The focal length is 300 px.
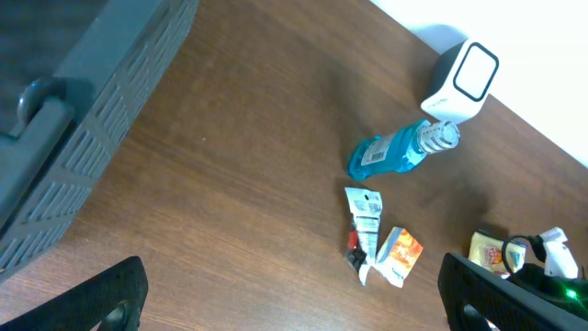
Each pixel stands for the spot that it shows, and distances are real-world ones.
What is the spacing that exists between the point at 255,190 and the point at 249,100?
0.129m

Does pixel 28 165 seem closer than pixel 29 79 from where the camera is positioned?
Yes

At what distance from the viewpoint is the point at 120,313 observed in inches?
3.27

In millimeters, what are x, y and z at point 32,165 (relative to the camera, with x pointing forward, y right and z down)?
(140, -124, 0)

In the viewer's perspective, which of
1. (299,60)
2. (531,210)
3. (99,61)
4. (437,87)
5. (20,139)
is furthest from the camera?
(531,210)

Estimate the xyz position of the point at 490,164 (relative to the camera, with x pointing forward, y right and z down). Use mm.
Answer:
(598, 395, -4)

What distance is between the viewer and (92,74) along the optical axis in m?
0.162

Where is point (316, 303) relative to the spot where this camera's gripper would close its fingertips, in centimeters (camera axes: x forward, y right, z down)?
(32.7, 3.2, 16.2)

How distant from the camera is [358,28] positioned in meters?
0.522

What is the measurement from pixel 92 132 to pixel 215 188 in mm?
208

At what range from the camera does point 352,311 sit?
44.1 centimetres

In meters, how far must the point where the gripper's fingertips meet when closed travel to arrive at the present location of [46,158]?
0.139

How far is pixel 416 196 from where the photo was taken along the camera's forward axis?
1.691 feet

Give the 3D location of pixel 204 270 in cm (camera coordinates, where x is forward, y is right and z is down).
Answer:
(37.3, -11.3, 13.1)

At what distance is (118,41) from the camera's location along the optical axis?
167 mm

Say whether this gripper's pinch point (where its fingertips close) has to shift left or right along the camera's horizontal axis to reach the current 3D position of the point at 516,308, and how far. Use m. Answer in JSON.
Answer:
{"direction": "right", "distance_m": 0.049}

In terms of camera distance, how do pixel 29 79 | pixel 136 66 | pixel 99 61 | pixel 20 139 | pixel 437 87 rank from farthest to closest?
pixel 437 87
pixel 29 79
pixel 136 66
pixel 99 61
pixel 20 139

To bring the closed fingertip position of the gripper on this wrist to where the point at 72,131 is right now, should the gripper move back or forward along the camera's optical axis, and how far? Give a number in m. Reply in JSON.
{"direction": "forward", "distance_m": 0.065}

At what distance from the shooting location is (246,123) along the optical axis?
42.0cm

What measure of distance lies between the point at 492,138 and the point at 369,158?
0.366 meters

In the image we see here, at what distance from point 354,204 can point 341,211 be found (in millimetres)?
30

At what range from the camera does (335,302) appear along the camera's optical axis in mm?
433

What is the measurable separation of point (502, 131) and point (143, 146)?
26.81 inches

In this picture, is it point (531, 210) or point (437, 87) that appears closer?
point (437, 87)

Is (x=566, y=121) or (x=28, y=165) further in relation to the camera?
(x=566, y=121)

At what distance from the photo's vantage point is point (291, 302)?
409 millimetres

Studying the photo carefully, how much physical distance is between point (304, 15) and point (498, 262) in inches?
21.10
